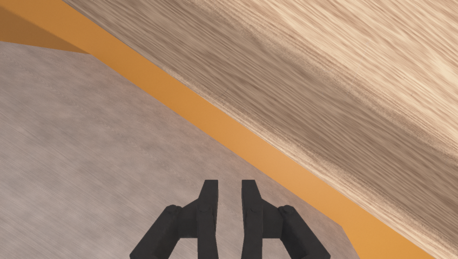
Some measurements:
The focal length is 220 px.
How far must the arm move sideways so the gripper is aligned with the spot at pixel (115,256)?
About 20.1 cm left.

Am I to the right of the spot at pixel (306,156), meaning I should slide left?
no

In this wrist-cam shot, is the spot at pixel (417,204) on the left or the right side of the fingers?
Right for the spot at pixel (417,204).

